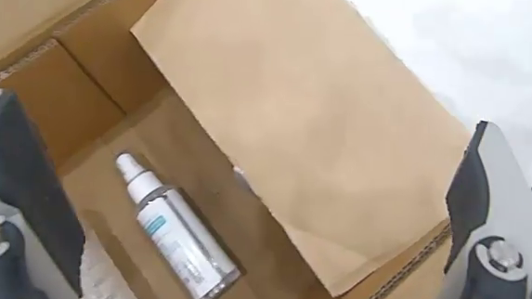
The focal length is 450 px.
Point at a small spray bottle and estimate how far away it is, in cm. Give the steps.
Position in the image: (175, 236)
Opposite edges: (118, 155), (222, 291)
Size in the image = √((222 − 118)² + (291 − 155)²) = 171 px
Actual size ≈ 14.4 cm
Depth = focal length × actual size ÷ size in the image = 450 × 14.4 ÷ 171 = 37.9 cm
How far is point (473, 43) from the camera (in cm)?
44.3
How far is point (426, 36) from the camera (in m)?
0.446
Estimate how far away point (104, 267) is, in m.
0.348
